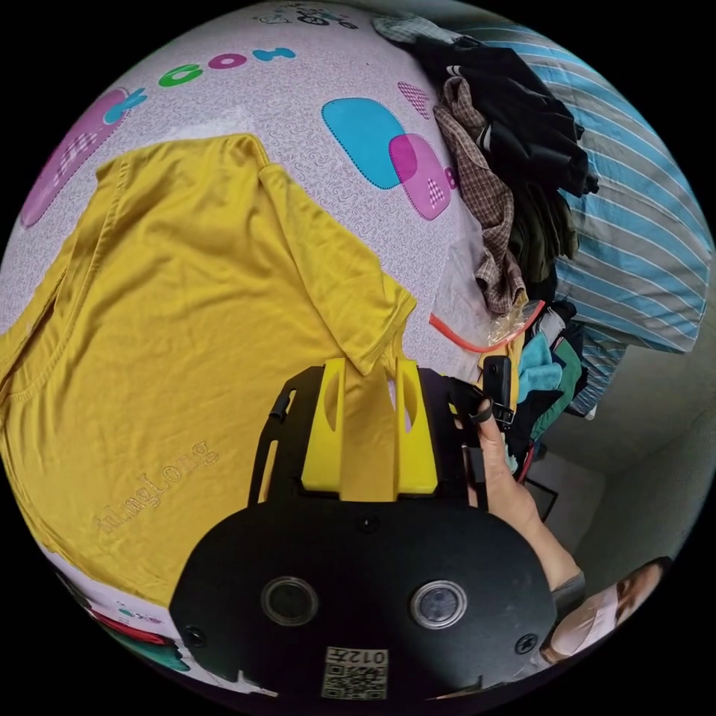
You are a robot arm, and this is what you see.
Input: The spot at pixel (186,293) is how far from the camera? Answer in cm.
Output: Close to 12.1 cm.
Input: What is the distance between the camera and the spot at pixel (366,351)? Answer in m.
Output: Roughly 0.224 m.
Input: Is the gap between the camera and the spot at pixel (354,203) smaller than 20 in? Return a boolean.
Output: True
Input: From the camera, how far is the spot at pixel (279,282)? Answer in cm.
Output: Its depth is about 17.3 cm.
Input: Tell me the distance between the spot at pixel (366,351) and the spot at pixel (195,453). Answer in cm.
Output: roughly 20.2 cm
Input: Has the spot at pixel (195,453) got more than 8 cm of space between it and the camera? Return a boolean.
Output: True
